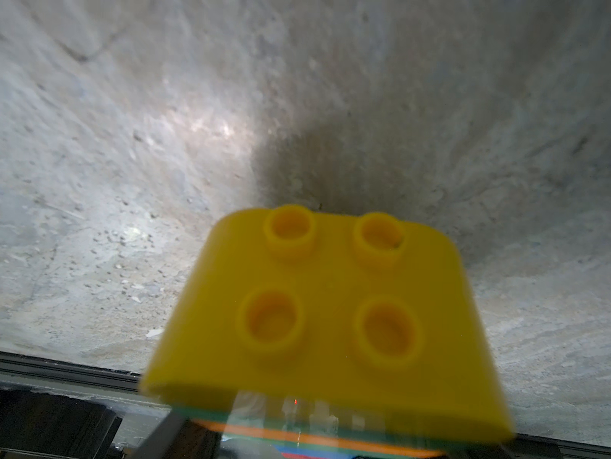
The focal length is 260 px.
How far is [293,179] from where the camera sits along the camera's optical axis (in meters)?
0.073

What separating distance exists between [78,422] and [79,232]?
284 mm

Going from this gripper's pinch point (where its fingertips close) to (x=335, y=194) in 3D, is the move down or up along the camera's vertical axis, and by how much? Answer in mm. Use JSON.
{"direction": "up", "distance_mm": 59}

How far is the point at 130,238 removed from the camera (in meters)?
0.100

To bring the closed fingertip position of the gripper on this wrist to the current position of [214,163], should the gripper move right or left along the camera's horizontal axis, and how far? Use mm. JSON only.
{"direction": "left", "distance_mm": 30}

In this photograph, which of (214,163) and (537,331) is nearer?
(214,163)

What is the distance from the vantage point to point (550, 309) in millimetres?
100

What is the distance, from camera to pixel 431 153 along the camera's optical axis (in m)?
0.063

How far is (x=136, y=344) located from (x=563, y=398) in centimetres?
27.8

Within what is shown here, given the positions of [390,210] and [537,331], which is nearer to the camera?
[390,210]

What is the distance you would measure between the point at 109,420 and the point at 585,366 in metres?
0.419

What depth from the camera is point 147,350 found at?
178 mm

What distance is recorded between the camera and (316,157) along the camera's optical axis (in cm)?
6.8

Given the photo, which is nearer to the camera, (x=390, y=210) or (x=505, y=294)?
(x=390, y=210)

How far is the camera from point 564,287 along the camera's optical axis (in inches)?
3.57

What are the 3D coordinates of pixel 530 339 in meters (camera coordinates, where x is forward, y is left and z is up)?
(0.118, -0.106, -0.048)

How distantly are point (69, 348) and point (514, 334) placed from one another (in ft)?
0.908

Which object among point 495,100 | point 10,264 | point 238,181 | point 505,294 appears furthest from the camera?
point 10,264

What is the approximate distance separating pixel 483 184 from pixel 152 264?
121 mm

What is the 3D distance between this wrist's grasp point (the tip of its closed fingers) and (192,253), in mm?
63

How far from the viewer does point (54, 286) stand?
0.432ft

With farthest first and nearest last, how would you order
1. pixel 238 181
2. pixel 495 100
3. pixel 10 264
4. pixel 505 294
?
pixel 10 264, pixel 505 294, pixel 238 181, pixel 495 100

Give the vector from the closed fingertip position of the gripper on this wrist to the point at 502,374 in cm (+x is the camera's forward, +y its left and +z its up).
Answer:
(5.0, -11.0, -2.8)

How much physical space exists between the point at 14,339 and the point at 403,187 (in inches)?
10.78

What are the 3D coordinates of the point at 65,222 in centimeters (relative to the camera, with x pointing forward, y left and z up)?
(9.7, 8.7, 0.3)

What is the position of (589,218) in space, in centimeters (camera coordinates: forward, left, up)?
(7.0, -8.1, 0.3)

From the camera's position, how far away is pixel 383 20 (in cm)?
4.7
